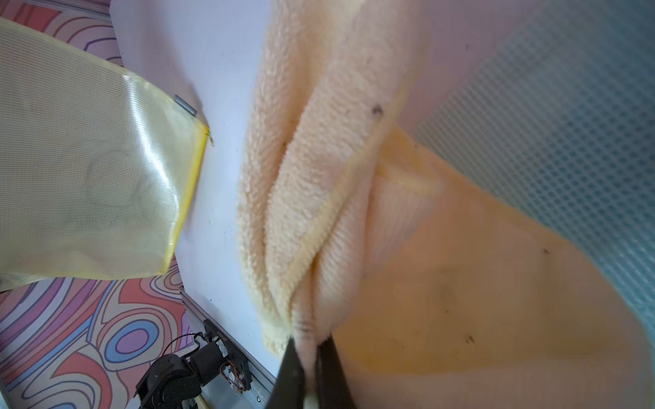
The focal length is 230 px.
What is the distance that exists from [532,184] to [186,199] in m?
0.460

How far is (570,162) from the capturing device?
0.325 ft

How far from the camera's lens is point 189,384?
0.437 m

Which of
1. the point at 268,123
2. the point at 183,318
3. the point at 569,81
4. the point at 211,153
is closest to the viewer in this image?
the point at 268,123

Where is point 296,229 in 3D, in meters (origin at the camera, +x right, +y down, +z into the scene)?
(-0.006, 0.007, 0.068)

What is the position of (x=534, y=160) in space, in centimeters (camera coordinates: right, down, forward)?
(10.1, -1.9, 10.7)

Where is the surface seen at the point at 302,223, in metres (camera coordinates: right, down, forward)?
(-0.004, 0.005, 0.067)

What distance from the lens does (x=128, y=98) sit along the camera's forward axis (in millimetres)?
339

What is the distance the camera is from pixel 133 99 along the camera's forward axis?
1.116ft

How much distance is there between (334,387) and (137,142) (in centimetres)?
44.3

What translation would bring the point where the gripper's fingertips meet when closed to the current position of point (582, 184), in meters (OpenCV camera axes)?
(0.109, -0.059, 0.003)

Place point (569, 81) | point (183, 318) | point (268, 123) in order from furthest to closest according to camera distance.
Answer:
1. point (183, 318)
2. point (569, 81)
3. point (268, 123)

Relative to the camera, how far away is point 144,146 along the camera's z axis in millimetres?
370

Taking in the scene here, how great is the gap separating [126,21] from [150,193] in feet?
1.217

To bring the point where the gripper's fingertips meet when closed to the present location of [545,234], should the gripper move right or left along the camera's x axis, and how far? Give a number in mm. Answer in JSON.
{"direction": "right", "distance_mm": 103}

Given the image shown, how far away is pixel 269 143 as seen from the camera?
0.214 feet

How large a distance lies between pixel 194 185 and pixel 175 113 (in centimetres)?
11.4

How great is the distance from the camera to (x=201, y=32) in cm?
28.8

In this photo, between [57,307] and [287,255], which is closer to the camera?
[287,255]

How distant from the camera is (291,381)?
0.061 metres

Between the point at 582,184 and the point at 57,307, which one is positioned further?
the point at 57,307

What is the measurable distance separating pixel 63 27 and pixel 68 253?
0.525m

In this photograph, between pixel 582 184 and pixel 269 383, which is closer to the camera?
pixel 582 184

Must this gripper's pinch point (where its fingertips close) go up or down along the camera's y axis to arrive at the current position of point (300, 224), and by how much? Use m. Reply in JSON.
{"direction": "up", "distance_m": 0.046}

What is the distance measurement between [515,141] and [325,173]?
0.106m

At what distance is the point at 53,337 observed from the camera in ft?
1.788

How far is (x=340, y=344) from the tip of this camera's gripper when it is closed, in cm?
0.6
